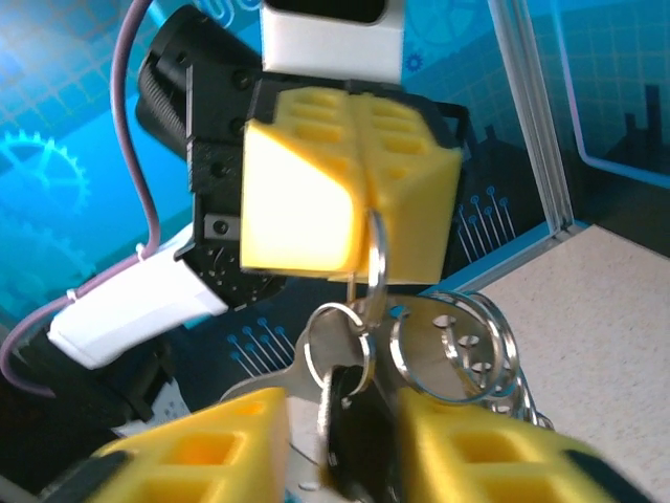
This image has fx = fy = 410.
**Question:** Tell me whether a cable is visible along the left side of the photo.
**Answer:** Yes, a purplish cable runs along the left side.

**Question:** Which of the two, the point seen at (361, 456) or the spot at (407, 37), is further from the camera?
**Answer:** the spot at (407, 37)

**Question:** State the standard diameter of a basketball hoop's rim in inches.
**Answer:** 18 inches

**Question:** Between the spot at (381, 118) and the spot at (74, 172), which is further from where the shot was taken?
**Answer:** the spot at (74, 172)

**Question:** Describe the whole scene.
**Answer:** A black and white robot arm with a yellow-fingered gripper holds a bunch of shiny metal rings, while another pair of yellow fingers reaches in from the bottom of the view. Behind them are blue panels decorated with gears and circuit-like lines, and a pale speckled surface lies to the right.

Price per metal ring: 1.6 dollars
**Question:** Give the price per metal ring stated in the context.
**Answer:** 1.6 dollars

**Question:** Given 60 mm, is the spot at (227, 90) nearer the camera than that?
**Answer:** nope

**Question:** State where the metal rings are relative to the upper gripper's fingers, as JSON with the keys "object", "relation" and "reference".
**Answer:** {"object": "metal rings", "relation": "under", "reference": "upper gripper's fingers"}

